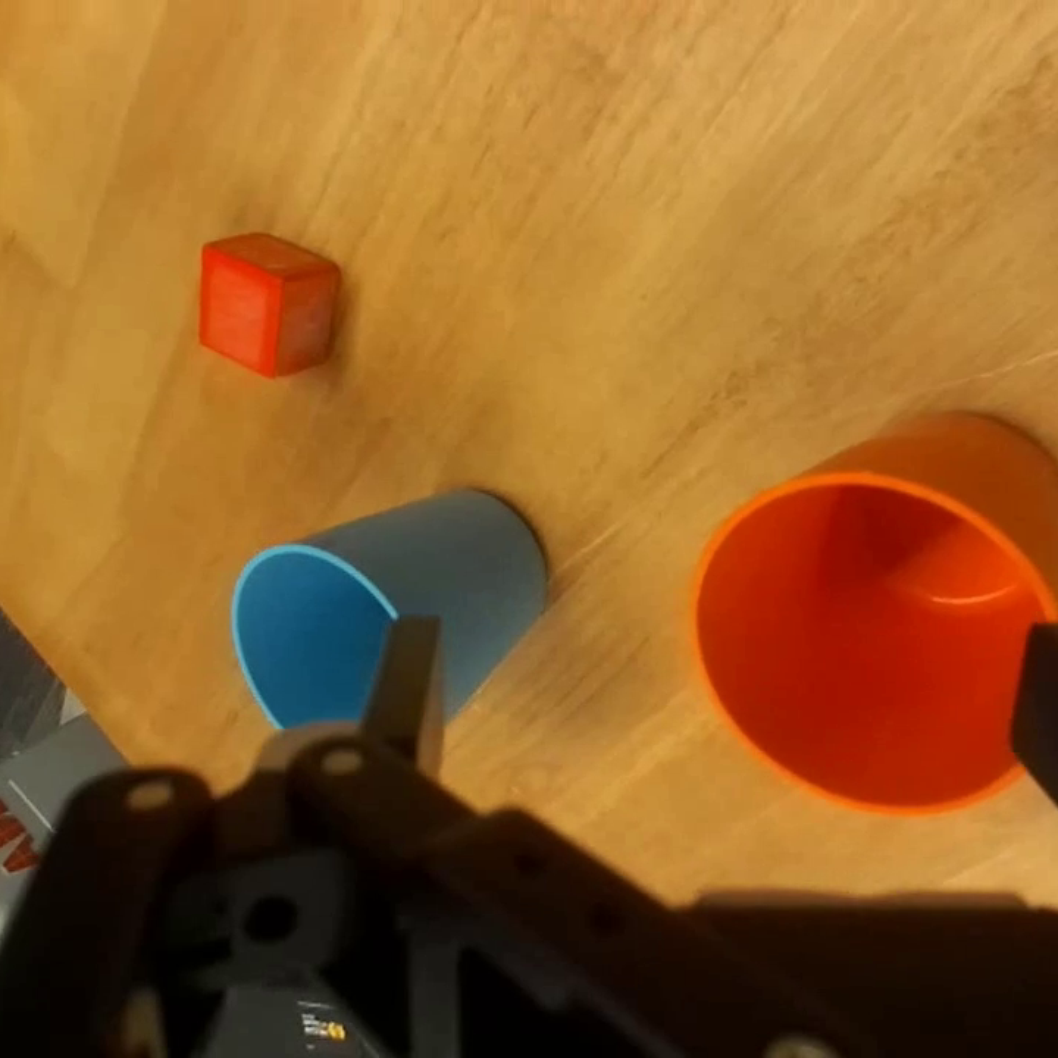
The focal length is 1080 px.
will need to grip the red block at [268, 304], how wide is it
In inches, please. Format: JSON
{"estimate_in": 1.8}
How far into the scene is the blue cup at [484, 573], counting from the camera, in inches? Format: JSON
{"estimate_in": 13.0}
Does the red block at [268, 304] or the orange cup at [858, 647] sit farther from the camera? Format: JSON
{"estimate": "red block"}
